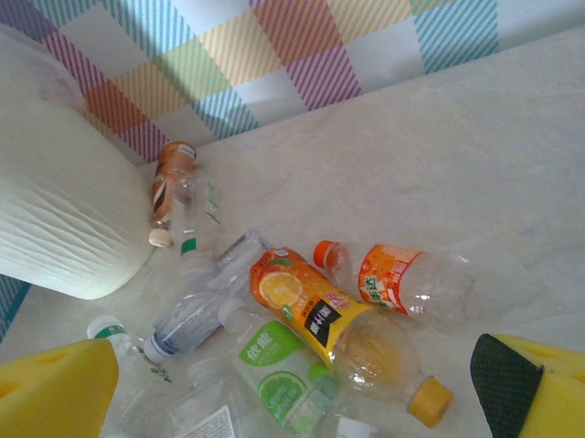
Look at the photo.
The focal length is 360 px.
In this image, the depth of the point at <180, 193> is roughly fifty-one centimetres.
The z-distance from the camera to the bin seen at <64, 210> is forty-three centimetres.
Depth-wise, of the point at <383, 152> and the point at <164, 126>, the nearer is the point at <383, 152>.
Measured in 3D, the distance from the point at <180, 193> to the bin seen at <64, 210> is fourteen centimetres.
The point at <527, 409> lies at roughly seven centimetres from the camera.
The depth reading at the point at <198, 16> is forty-six centimetres.
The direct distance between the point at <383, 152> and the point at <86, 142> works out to thirty-eight centimetres.
